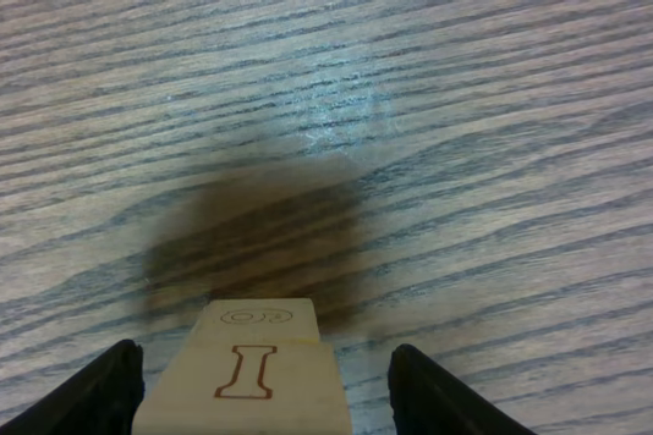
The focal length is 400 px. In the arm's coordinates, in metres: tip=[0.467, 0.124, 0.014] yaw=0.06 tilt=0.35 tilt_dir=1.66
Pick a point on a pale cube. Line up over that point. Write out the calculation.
Pale cube: pixel (248, 385)
Going straight down, the gripper lands at: (275, 334)
Offset right in the image ≈ -0.003 m
Offset up in the image ≈ 0.009 m (measured parallel to the ground, though from here the point appears below the landing spot)
Image right, in the arm's axes = (cos(yaw), sin(yaw)) = (cos(0.06), sin(0.06)) = (0.998, 0.060)
Image up, in the arm's axes = (-sin(yaw), cos(yaw)) = (-0.060, 0.998)
Move = offset right × image right + offset up × image up = -0.003 × (0.998, 0.060) + 0.009 × (-0.060, 0.998) = (-0.004, 0.009) m
Goal = tip + move = (0.467, 0.124) + (-0.004, 0.009) = (0.463, 0.133) m
Distance to move = √((-0.004)² + 0.009²) = 0.010 m
Already lined up (within 0.02 m)? 0.010 < 0.02, so yes
